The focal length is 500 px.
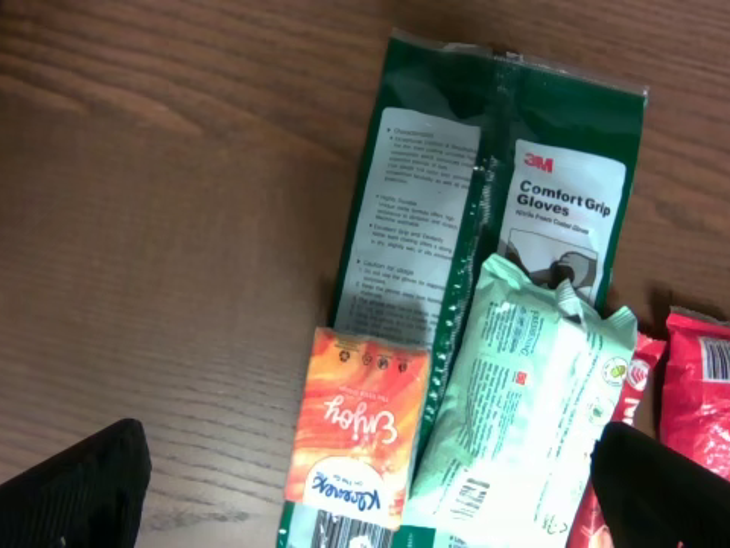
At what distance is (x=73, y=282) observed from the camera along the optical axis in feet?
0.806

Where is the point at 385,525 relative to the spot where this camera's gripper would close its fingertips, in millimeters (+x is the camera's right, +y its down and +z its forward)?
(9, 69, 106)

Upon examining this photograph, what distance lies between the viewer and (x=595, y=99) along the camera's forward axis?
25.7 cm

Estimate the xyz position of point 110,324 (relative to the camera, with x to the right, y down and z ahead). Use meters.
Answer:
(-0.127, 0.025, 0.245)

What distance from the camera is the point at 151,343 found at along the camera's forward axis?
0.804ft

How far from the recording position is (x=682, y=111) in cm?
26.4

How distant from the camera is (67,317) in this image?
0.802 feet

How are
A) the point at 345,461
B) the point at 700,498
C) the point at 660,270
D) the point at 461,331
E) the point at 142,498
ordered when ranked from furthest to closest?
the point at 660,270 > the point at 461,331 > the point at 345,461 > the point at 142,498 > the point at 700,498

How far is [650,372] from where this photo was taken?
252mm

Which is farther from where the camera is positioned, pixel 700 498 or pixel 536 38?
pixel 536 38

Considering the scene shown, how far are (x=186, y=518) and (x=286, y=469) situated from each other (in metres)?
0.054

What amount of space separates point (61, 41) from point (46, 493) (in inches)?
10.32

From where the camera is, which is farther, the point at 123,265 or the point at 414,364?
the point at 123,265

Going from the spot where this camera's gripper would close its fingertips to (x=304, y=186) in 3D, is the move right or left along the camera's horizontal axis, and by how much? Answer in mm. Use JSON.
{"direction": "left", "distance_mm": 30}

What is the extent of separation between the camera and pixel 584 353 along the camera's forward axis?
21.5cm

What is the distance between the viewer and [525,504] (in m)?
0.216

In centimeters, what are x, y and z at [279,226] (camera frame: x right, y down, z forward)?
(-4.3, -2.4, 25.1)

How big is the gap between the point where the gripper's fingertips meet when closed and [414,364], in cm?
11.0

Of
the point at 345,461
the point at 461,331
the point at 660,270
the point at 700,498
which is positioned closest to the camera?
the point at 700,498

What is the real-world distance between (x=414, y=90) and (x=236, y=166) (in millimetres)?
99

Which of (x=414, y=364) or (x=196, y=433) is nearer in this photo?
(x=414, y=364)

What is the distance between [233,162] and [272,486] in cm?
16.3

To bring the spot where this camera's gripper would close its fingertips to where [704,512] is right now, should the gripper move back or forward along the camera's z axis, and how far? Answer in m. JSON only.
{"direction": "back", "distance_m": 0.030}

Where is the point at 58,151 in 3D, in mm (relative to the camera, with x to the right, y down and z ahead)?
(-155, -62, 249)

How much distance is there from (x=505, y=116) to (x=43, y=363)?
0.262 metres

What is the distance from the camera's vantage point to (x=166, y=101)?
0.830ft

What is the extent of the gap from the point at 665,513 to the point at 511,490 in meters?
0.153
